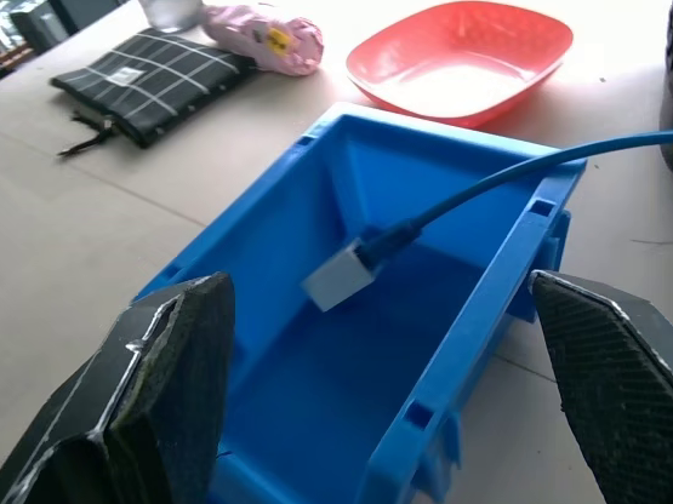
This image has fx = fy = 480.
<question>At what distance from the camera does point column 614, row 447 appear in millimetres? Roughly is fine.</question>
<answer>73 millimeters</answer>
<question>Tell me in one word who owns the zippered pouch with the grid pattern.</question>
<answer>Unknown</answer>
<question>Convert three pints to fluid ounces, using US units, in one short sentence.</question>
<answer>Three US pints equal 48 US fluid ounces.</answer>
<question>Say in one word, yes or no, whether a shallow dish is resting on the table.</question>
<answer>Yes</answer>
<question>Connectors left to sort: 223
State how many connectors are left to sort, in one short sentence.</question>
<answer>There are 223 connectors left to sort.</answer>
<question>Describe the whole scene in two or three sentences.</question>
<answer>A blue plastic bin sits on a pale tiled surface between two dark gripper fingers, with a blue cable running into it and a small white connector piece at the cable's end. Behind the bin are a red dish, a black pouch with white grid lines and a zipper, and a pink wrapped package.</answer>
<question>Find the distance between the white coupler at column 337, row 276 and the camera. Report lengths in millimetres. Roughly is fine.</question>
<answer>247 millimeters</answer>
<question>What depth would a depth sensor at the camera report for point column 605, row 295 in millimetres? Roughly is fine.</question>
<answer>80 millimeters</answer>
